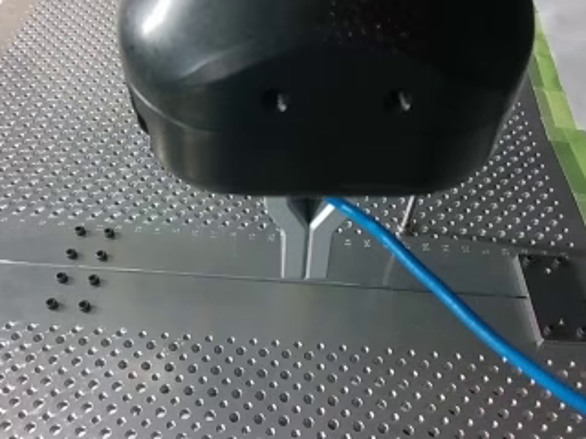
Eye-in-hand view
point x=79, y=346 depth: 18.8 inches.
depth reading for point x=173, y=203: 23.6 inches.
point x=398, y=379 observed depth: 18.8 inches.
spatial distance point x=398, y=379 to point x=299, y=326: 3.8 inches.
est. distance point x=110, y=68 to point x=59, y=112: 4.3 inches.
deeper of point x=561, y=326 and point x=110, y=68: Point x=110, y=68.
